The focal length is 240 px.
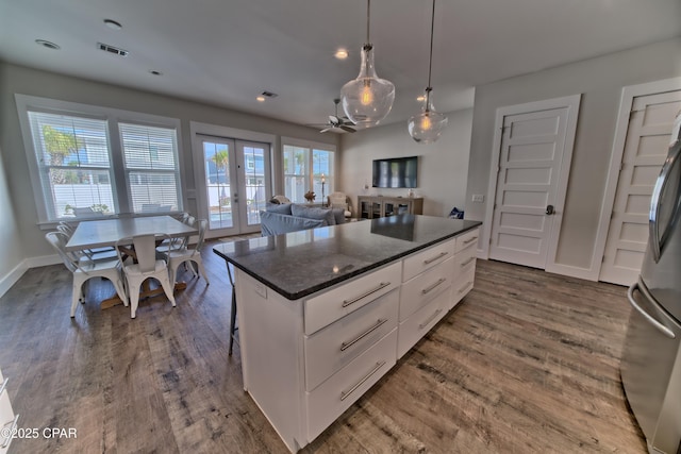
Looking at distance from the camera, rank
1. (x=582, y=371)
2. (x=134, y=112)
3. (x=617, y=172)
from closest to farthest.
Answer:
1. (x=582, y=371)
2. (x=617, y=172)
3. (x=134, y=112)

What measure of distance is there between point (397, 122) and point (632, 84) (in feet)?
13.3

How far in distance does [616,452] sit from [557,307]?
5.37ft

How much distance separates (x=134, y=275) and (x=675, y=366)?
3636 mm

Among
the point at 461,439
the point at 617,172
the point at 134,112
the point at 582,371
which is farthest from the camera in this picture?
the point at 134,112

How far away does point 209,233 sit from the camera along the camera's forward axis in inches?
209

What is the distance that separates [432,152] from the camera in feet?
18.7

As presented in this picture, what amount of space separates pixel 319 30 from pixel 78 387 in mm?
3438

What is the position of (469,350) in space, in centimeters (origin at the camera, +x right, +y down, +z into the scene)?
(100, 95, 188)

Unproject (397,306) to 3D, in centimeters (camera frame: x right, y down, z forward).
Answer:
(35, 49, 148)

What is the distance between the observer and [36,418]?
132 centimetres

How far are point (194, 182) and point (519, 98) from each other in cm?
578

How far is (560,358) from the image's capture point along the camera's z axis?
1792mm

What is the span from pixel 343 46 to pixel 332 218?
201cm

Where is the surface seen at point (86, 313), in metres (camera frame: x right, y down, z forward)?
(-2.47, 0.84, 2.37)

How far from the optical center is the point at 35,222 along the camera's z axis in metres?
3.56

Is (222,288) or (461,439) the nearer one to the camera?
(461,439)

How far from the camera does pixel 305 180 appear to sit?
6.91m

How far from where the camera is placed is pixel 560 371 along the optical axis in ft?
5.49

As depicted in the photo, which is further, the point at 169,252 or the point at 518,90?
the point at 518,90

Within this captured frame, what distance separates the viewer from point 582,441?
1.21 meters

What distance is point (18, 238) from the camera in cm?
341

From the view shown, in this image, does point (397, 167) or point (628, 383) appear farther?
point (397, 167)
